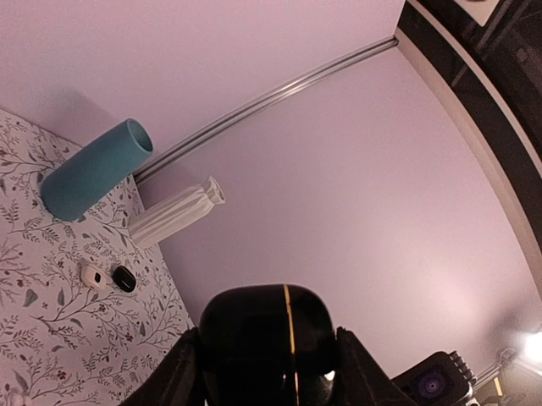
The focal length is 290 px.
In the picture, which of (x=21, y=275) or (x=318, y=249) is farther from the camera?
(x=318, y=249)

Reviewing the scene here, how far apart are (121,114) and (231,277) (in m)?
0.497

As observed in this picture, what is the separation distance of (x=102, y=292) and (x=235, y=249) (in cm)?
38.2

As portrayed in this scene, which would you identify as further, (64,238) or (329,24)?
(329,24)

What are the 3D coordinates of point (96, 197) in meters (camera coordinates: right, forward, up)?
(-0.292, 0.434, 0.003)

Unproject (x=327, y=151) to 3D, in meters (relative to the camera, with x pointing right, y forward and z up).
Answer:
(0.162, 0.772, 0.129)

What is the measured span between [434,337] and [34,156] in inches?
40.16

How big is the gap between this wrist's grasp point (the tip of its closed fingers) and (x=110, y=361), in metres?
0.431

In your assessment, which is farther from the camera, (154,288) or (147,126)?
(147,126)

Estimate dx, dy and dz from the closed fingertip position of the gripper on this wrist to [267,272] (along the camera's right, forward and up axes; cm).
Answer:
(-0.3, 64.6, -14.1)

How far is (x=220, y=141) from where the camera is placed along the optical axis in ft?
2.722

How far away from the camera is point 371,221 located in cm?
72.0

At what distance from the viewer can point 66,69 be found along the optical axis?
392mm

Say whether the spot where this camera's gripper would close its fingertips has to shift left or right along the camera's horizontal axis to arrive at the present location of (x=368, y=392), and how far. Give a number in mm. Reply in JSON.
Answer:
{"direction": "right", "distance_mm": 26}

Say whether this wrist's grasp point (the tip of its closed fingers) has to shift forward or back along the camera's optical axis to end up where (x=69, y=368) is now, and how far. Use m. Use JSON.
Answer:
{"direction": "forward", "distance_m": 0.195}

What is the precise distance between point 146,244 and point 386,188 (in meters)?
0.630

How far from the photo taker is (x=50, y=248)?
1.226ft

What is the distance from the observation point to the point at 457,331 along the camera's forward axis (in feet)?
2.034

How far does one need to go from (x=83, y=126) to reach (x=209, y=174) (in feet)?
1.246

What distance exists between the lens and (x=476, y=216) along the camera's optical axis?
0.668 meters

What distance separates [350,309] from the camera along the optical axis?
68.8 cm

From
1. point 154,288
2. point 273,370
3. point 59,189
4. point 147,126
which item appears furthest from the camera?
point 147,126

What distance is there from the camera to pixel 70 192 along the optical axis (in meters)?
0.399

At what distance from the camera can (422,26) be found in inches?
84.33

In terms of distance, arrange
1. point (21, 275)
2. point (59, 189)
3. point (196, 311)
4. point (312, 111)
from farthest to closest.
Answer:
point (312, 111), point (196, 311), point (59, 189), point (21, 275)

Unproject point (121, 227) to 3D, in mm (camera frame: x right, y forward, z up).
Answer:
(-344, 617, -66)

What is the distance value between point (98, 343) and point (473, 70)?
2254mm
